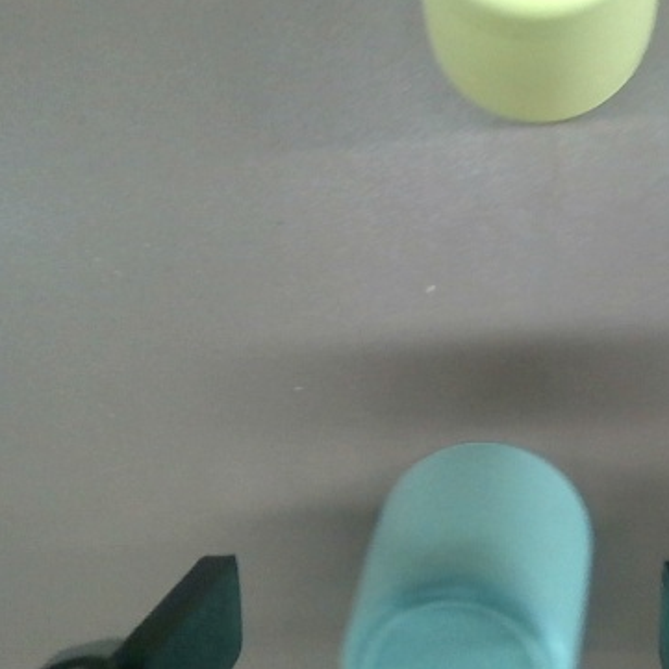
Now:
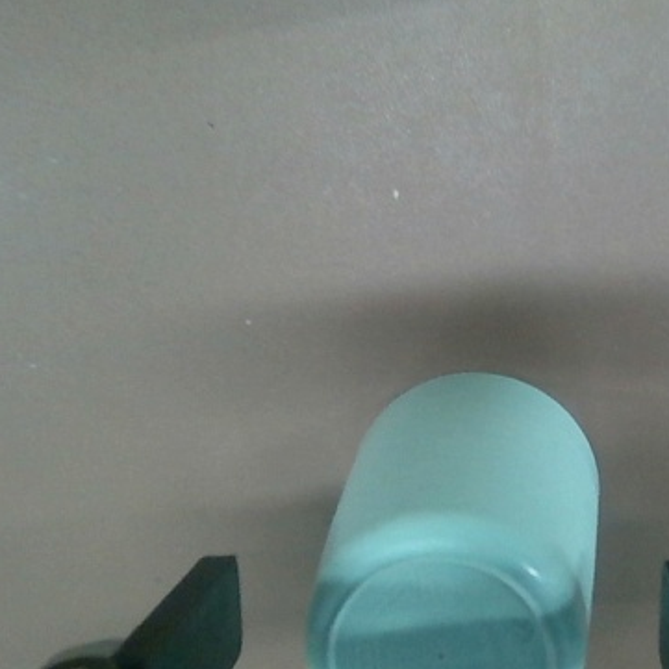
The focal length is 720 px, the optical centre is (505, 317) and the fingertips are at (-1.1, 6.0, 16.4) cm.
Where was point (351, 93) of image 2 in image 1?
[397, 203]
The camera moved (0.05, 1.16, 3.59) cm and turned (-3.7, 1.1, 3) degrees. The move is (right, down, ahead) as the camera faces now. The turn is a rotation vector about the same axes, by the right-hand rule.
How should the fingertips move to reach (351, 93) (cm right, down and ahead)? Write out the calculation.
In image 1: (397, 203)
Lens distortion: small
With the camera's turn undone = (397, 203) rotated by (3.7, -1.1, -3) degrees = (374, 161)
Parallax in y = 161 - 93 = 68 px
Pixels from centre = 161 - 317 = -156 px
Depth = (focal length × move down - pixels from centre × move ahead) / parallax = (720 × 1.16 - (-156) × 3.59) / 68 = (835.2 - (-560.04)) / 68 = 1395.24 / 68 = 20.5 cm
Right of the camera = (x - centre x) × depth / focal length = (351 - 505) × 20.5 / 720 = -4.4 cm
Down from the camera = (y - centre y) × depth / focal length = (93 - 317) × 20.5 / 720 = -6.4 cm
From the fingertips = (right, down, depth) - fingertips = (-4.4, -6.4, 20.5) - (-1.1, 6.0, 16.4) = (-3.3, -12.4, 4.1) cm
Would closing now pinch that exact spot? no
